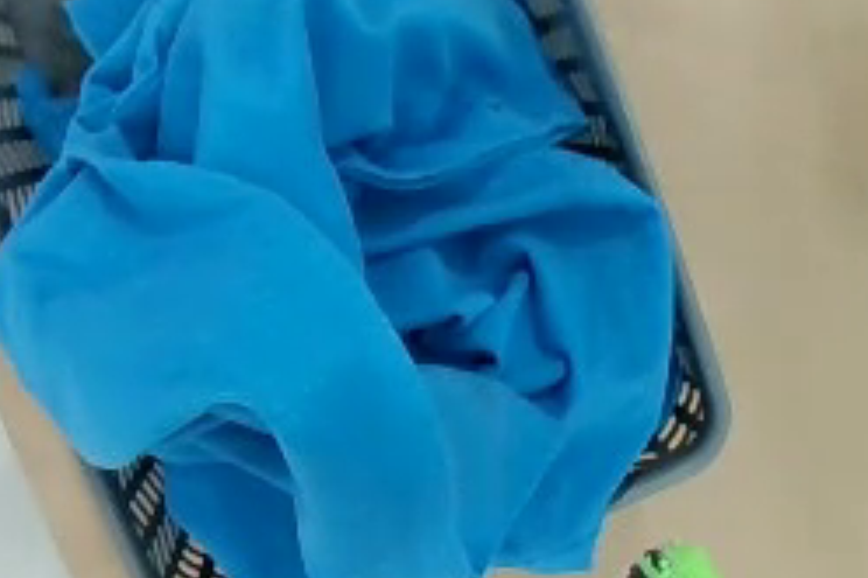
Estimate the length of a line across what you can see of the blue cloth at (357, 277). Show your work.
Physical size ≈ 22.3 cm
Edge pixels: (70, 115), (646, 441)
Apparent size = √((646 − 70)² + (441 − 115)²) = 662 px
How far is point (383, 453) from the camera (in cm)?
30.2
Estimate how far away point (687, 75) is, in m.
0.549
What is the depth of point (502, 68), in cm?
41.5
